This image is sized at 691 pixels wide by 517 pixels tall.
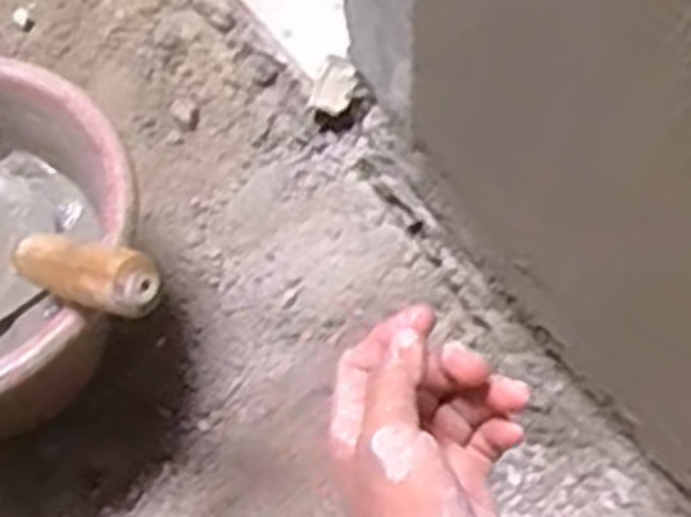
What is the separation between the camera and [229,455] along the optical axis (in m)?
0.712

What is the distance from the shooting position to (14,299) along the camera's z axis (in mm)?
652

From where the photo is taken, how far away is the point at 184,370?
732 millimetres

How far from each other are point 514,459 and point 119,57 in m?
0.465

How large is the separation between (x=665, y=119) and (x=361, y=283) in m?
0.308

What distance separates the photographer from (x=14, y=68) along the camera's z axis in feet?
2.169

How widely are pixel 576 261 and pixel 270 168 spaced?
11.29 inches

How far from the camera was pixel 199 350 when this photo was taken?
746 mm

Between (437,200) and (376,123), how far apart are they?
0.070m

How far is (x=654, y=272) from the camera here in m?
0.577

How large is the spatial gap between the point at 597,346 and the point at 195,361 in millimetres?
268

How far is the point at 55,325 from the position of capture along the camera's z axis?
1.893 feet

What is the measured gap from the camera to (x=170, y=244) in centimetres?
79.3

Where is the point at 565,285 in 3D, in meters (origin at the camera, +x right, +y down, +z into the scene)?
(0.131, 0.018, 0.661)

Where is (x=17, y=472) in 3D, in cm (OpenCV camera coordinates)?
(-22.4, 14.6, 70.5)

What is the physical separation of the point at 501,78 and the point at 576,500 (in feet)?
0.918

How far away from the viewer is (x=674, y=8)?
0.475 m

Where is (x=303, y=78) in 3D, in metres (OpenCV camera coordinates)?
(-0.035, -0.140, 0.860)
